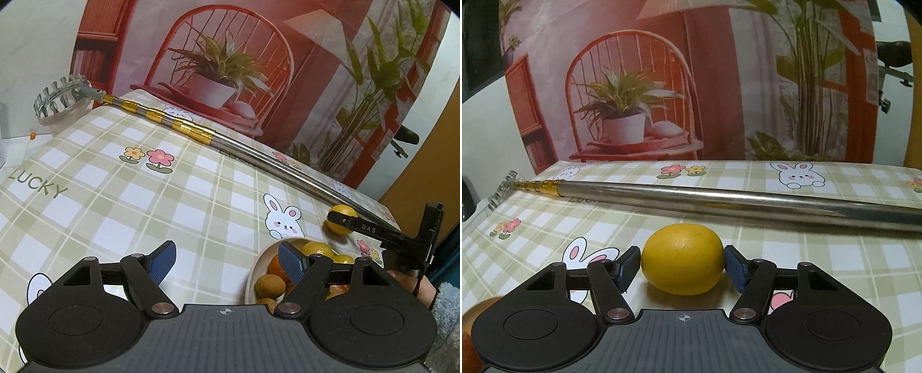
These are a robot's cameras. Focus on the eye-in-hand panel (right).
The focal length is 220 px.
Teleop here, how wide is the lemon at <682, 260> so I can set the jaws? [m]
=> ~0.054 meters.
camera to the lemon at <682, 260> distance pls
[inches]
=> ~4.8 inches.
